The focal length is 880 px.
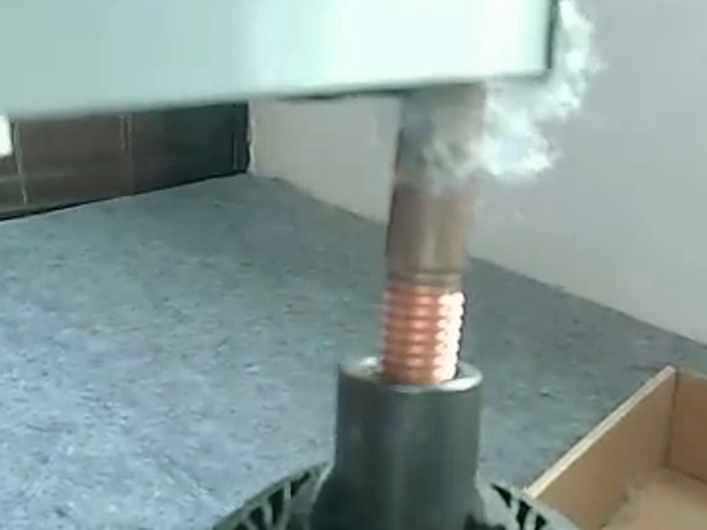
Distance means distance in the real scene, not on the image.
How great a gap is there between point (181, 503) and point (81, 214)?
38.2 centimetres

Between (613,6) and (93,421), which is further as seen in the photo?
(613,6)

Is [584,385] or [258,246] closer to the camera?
[584,385]

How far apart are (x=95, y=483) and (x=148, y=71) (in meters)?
0.348

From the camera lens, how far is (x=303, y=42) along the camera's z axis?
7.1 cm

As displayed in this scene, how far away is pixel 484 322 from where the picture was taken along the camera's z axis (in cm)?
53.1

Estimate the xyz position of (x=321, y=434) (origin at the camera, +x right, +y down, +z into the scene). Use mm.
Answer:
(-15, 80, 414)

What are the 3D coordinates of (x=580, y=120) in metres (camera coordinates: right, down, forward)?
(0.139, -0.089, 0.538)

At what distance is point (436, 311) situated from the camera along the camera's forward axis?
0.104 meters

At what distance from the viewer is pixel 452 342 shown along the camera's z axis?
0.107 metres

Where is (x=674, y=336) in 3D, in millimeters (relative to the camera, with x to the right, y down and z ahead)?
(193, 43, 514)

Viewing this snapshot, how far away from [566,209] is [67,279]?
31.9 centimetres

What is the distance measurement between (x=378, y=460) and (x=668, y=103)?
44.0 centimetres

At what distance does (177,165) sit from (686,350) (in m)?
0.440

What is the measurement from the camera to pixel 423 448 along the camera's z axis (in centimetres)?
10.3

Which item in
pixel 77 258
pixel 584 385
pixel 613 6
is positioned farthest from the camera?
pixel 77 258

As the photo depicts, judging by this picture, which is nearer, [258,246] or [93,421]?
[93,421]

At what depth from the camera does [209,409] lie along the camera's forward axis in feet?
1.430

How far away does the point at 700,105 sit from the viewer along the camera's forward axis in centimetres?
47.7

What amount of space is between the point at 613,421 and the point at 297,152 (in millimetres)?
464

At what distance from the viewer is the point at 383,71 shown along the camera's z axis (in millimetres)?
79

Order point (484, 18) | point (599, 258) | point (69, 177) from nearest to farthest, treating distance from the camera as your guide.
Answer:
1. point (484, 18)
2. point (599, 258)
3. point (69, 177)

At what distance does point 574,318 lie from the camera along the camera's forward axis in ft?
1.754
